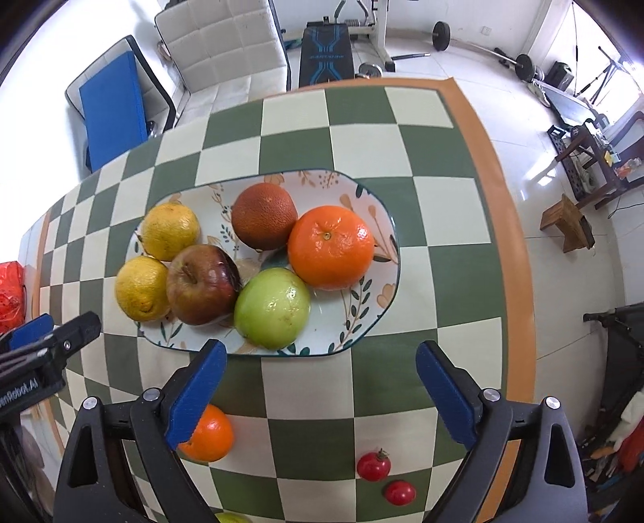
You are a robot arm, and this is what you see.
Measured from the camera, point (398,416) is 18.6 cm away.
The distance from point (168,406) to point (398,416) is 19.1 cm.
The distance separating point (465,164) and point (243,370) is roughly 31.0 cm.
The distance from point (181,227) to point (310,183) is 11.9 cm.
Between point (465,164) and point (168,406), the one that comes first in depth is point (168,406).
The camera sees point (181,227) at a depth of 18.5 cm.
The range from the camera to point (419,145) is 22.8 cm.
